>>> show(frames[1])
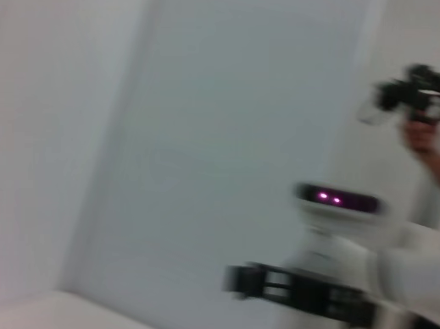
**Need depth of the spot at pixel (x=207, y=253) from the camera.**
Around 0.913 m.

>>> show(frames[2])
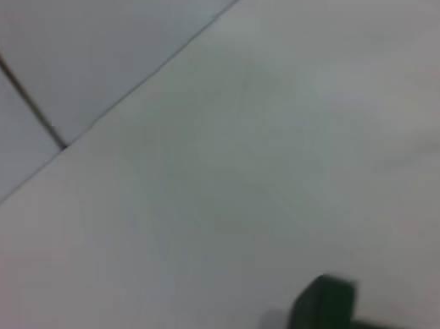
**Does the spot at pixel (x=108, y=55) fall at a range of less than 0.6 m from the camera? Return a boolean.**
True

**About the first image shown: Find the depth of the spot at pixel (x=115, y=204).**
Around 0.939 m.

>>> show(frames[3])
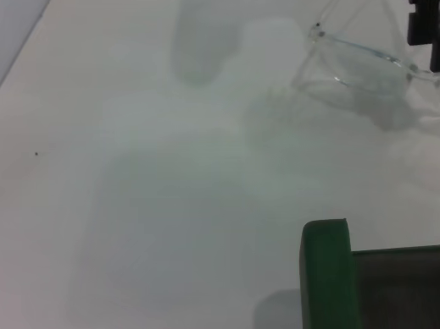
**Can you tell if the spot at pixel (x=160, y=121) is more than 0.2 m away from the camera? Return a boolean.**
True

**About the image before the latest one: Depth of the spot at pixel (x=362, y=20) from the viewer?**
Around 0.382 m.

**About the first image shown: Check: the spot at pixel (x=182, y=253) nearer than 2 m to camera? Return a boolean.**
True

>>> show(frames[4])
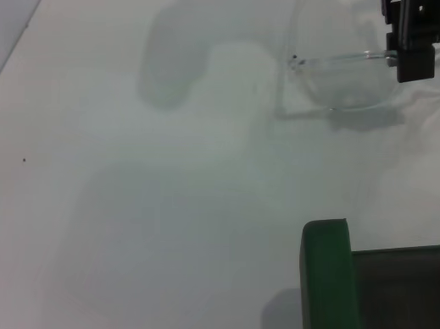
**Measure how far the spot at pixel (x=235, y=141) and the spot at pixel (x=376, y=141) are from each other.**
Around 0.082 m.

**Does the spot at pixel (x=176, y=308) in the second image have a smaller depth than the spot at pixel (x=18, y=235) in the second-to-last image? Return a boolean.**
True

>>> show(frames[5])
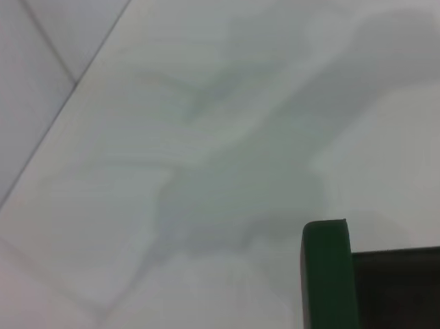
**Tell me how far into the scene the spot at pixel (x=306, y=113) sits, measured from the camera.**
Around 0.411 m.

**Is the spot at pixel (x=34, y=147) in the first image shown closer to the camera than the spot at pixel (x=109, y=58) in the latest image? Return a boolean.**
False

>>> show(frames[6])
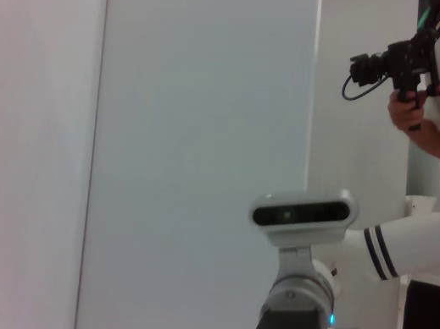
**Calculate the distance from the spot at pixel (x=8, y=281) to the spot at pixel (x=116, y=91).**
Around 0.379 m.

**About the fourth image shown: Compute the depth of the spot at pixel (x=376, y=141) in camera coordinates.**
Around 0.289 m.

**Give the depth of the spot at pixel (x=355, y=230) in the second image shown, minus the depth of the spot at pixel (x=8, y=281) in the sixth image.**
-0.414 m.

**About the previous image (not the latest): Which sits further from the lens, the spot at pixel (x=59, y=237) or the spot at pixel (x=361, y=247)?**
The spot at pixel (x=59, y=237).

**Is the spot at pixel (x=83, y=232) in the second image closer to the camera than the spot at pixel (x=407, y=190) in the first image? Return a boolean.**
True

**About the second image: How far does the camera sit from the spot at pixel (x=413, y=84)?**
Around 0.343 m.

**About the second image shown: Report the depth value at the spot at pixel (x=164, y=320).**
Around 0.277 m.

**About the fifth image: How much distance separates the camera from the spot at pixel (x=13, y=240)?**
Around 0.397 m.

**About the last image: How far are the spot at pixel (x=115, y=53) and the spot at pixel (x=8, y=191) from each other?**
Around 0.349 m.

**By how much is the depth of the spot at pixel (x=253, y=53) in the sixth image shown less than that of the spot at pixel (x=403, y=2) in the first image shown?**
0.920 m.

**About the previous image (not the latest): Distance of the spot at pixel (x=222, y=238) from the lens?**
Around 0.344 m.

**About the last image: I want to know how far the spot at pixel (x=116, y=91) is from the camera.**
Around 0.924 m.

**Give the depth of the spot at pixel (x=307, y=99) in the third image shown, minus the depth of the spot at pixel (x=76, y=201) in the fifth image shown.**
-0.085 m.

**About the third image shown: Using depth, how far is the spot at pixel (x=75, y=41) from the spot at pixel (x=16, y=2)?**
Around 0.055 m.

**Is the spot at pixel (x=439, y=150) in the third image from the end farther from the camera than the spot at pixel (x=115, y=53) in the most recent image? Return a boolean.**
False

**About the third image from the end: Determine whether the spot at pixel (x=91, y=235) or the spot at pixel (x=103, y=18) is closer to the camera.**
The spot at pixel (x=91, y=235).

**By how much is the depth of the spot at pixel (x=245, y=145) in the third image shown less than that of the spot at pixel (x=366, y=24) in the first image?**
0.572 m.

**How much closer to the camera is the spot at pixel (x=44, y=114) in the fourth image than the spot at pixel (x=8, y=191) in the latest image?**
0.313 m.

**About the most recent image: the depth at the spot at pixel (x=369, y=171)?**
Around 1.837 m.

